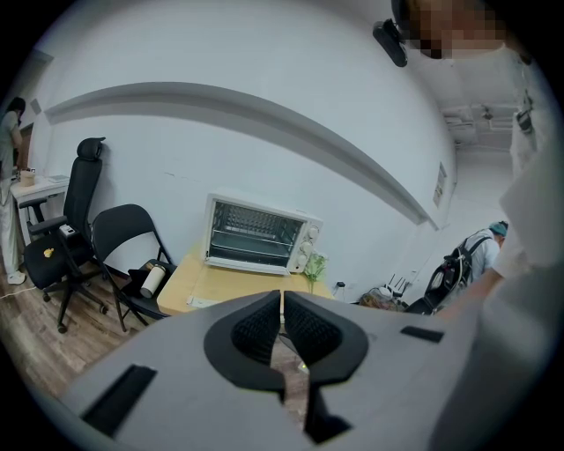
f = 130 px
1. What's the distance to the spot at column 353, row 210 from the camera position?
[A] 102.1 centimeters
[B] 25.7 centimeters
[C] 64.5 centimeters
[D] 40.7 centimeters
[A]
2. how far the spot at column 310, row 208 from the spot at column 180, row 281
[A] 83.6 centimeters
[B] 45.9 centimeters
[A]
3. how far between the spot at column 367, row 218 and the spot at column 367, row 142
[A] 66.3 centimeters
[B] 111.0 centimeters
[A]
4. Is the spot at column 367, row 218 more remote from the camera than the spot at column 367, row 142?
[A] No
[B] Yes
[B]
5. the depth at the spot at column 210, row 189?
[A] 143.9 centimeters
[B] 37.1 centimeters
[C] 73.1 centimeters
[C]
6. What's the depth to the spot at column 180, row 281?
[A] 71.0 centimeters
[B] 33.3 centimeters
[B]
7. Range to the spot at column 244, row 111?
[A] 30.3 centimeters
[B] 63.2 centimeters
[B]
8. From the spot at column 244, row 111, how far is the spot at column 210, row 189?
[A] 52.0 centimeters
[B] 24.8 centimeters
[C] 109.2 centimeters
[A]
